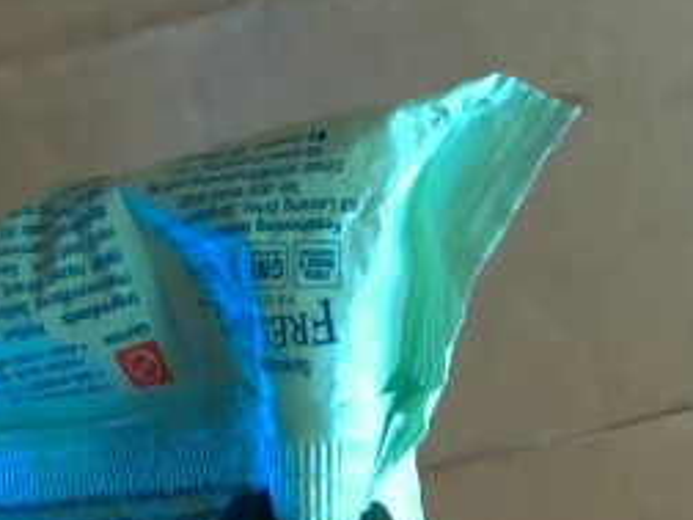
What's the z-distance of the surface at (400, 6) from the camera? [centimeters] 20.8cm
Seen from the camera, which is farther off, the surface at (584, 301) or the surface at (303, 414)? The surface at (584, 301)
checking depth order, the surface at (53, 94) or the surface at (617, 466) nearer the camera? The surface at (53, 94)
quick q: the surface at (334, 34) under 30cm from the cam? Yes
